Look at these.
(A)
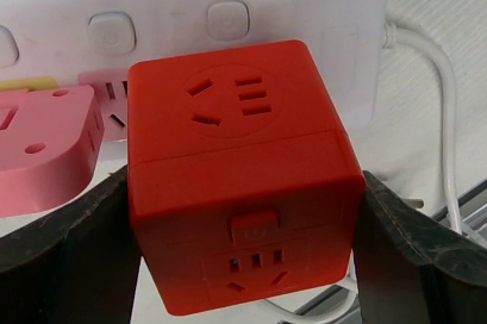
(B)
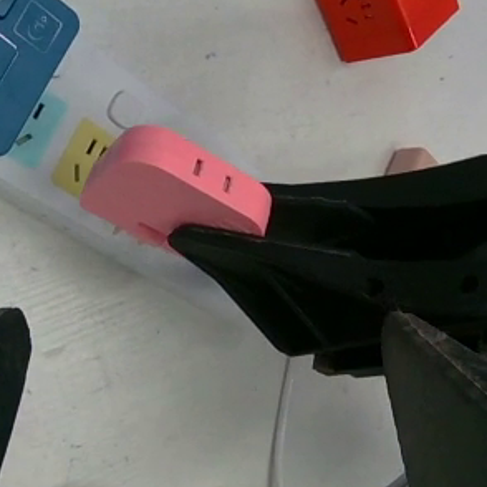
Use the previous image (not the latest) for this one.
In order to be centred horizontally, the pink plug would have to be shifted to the right.
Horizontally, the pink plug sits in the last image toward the left.
